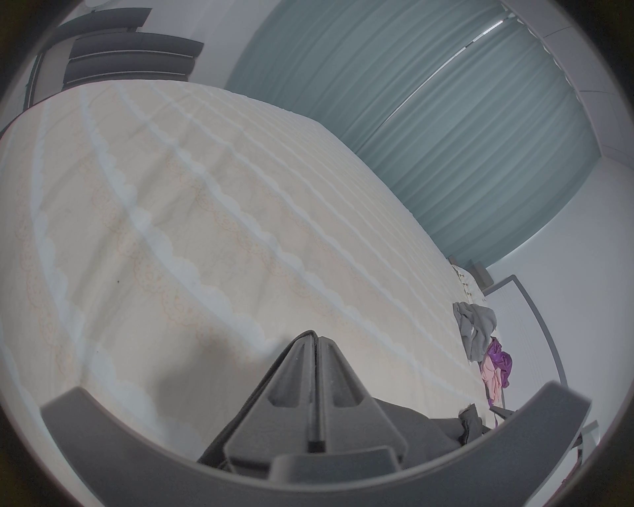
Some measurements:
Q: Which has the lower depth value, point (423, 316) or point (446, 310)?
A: point (423, 316)
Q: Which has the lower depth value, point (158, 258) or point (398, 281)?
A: point (158, 258)
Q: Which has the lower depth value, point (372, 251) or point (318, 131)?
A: point (372, 251)
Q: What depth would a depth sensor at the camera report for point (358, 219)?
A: around 329mm
